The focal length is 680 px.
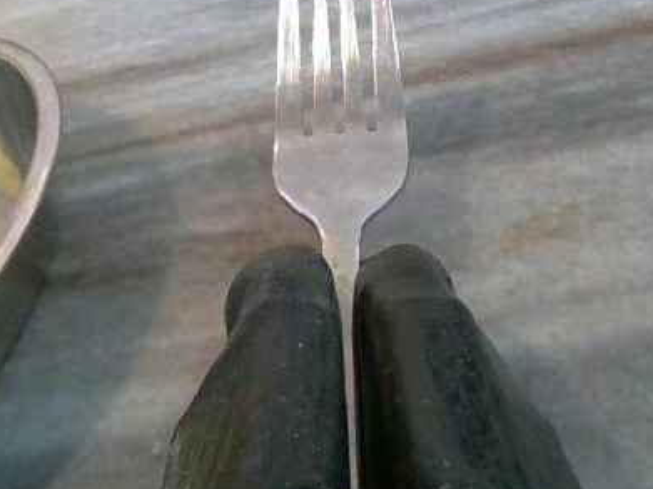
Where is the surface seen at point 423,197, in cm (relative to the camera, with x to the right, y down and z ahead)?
(1.8, -0.9, 13.3)

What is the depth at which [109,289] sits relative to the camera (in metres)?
0.136

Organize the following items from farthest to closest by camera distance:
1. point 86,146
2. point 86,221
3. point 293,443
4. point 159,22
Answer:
point 159,22
point 86,146
point 86,221
point 293,443

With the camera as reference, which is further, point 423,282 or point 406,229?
point 406,229

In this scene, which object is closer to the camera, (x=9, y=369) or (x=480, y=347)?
(x=480, y=347)

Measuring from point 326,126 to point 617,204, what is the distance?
0.192ft

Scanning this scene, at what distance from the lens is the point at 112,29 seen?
0.224 m

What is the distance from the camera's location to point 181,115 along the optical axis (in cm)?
17.4

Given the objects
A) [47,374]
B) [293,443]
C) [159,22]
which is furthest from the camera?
[159,22]

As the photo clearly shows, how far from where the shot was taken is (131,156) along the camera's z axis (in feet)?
0.550

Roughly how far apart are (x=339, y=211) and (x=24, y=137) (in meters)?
0.080

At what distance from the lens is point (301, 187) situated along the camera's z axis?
0.438 ft

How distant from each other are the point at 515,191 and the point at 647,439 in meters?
0.052

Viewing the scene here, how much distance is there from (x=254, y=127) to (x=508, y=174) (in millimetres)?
60

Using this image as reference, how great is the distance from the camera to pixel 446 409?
0.209ft

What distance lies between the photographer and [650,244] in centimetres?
11.5

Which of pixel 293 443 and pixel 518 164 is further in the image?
pixel 518 164

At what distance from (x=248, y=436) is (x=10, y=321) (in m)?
0.081

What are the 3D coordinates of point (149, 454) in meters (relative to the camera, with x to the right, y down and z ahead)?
(-0.029, 0.034, 0.107)

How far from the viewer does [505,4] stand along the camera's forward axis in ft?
0.578

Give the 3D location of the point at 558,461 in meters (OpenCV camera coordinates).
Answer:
(0.022, 0.021, 0.066)

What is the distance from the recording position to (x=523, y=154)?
13.6 cm

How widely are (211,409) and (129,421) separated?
0.179 ft
